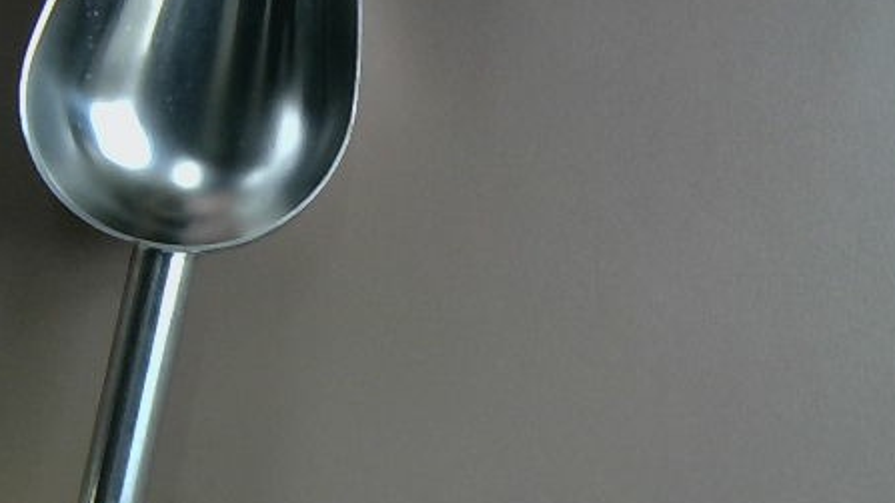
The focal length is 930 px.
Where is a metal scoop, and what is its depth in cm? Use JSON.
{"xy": [189, 89], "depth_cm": 30.2}
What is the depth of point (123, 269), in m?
0.320
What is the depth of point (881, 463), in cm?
34.1
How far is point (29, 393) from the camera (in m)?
0.321
